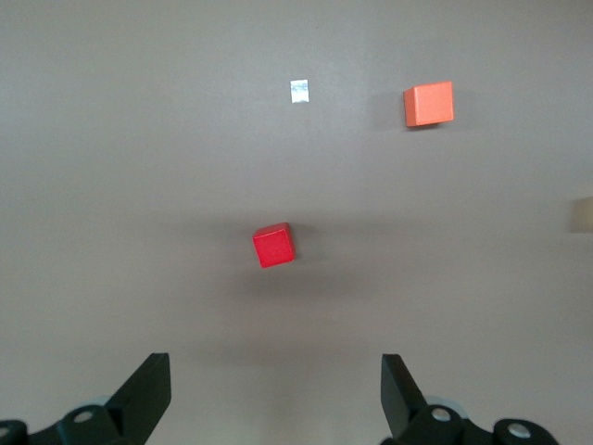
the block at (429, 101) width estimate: 61 mm
